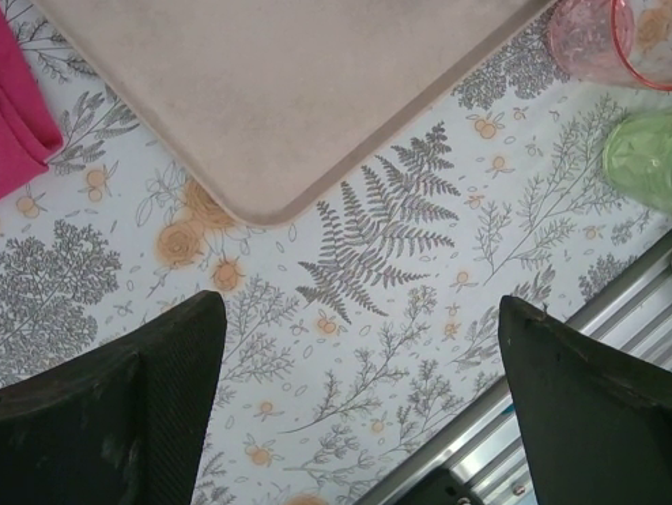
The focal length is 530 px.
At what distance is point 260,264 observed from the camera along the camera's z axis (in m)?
0.38

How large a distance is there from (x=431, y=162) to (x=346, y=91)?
0.08 m

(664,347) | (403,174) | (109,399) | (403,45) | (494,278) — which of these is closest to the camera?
(109,399)

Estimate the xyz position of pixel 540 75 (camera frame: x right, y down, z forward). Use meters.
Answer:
(0.145, -0.126, 0.368)

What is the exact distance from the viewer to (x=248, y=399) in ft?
1.33

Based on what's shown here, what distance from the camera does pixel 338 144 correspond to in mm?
362

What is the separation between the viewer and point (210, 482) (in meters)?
0.42

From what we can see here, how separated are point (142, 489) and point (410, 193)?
1.008ft

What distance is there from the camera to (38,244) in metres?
0.36

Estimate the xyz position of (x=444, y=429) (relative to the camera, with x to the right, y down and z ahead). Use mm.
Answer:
(88, 144, 434)

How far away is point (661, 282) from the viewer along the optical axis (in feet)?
1.39

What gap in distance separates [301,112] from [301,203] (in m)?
0.06

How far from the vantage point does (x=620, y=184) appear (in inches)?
14.60

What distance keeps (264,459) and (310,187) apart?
0.708 feet

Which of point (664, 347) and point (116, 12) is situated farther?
point (664, 347)

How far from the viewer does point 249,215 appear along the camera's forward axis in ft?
1.20

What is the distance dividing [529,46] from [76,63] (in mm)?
300

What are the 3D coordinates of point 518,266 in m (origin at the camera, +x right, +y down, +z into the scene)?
(0.140, 0.010, 0.403)

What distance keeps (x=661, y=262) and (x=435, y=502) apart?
26.8 centimetres

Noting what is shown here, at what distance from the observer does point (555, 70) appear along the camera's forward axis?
369 millimetres

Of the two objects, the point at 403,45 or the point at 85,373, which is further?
the point at 403,45

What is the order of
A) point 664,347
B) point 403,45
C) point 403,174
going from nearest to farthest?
1. point 403,45
2. point 403,174
3. point 664,347

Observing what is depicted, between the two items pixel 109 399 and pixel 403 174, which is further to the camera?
pixel 403 174
